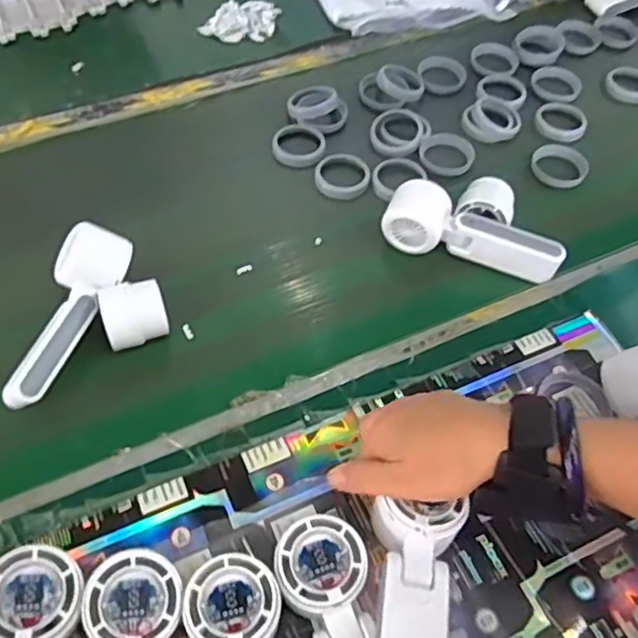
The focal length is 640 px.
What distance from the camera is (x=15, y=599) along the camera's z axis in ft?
1.227

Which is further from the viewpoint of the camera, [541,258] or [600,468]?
[541,258]

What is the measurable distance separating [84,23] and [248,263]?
17.50 inches

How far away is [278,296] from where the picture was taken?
60.3cm

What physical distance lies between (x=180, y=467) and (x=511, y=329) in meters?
0.307

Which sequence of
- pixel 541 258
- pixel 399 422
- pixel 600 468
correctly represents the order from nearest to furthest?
pixel 600 468, pixel 399 422, pixel 541 258

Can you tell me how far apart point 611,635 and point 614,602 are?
0.022 metres

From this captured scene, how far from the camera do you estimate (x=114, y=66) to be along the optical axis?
2.554 ft

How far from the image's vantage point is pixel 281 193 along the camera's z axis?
67.8 cm

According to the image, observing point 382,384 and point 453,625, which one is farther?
point 382,384

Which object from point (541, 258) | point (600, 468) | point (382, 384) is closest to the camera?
point (600, 468)

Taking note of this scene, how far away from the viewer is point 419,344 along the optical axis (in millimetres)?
565

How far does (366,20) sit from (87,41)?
1.156ft

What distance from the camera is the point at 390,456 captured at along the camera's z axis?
408 millimetres

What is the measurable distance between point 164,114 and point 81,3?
0.763 feet

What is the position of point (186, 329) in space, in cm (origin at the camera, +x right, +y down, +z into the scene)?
(-11.8, 0.9, 57.2)

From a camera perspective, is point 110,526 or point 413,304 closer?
point 110,526

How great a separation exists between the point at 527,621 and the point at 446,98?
1.924 ft

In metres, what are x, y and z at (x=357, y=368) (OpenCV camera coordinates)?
(0.033, 0.042, 0.545)

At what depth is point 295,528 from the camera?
0.414 metres

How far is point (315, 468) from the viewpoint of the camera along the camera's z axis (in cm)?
48.5

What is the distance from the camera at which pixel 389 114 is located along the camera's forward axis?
29.17 inches

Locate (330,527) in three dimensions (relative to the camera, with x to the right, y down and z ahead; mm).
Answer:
(7, 135, 415)
